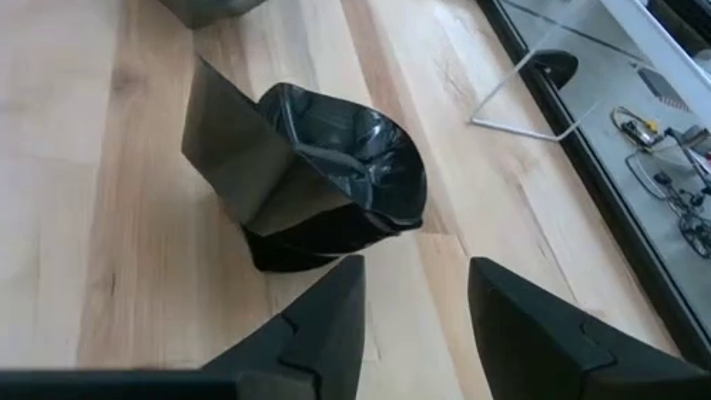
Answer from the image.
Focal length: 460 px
Which is the more distant of the angular dish at pixel (317, 171) and the surface at (630, 237)? Use a full sentence.
Of the angular dish at pixel (317, 171) and the surface at (630, 237), the camera is farther from the surface at (630, 237).
Which is the more distant of the surface at (482, 202) and the surface at (449, 370)? Use a full sentence.
Of the surface at (482, 202) and the surface at (449, 370), the camera is farther from the surface at (482, 202).
Which is the more distant of the surface at (473, 350) and the surface at (137, 315)? Use a full sentence.
Of the surface at (473, 350) and the surface at (137, 315), the camera is farther from the surface at (473, 350).
Tell me how far into the scene the surface at (170, 251) sits, measured from the camera. Use a full sentence.
The z-distance from the camera to the surface at (170, 251) is 21.8 cm.
